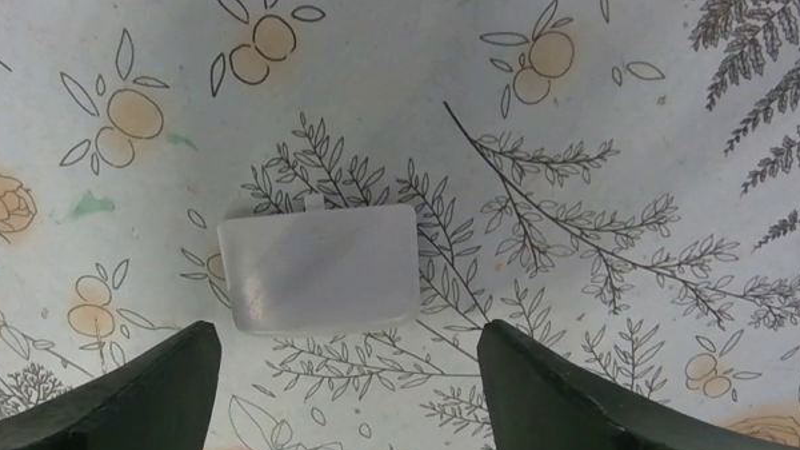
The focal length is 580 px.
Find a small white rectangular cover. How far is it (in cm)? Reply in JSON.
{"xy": [320, 265], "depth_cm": 14.9}
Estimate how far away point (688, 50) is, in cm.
12.6
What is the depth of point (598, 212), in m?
0.145
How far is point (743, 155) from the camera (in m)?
0.138
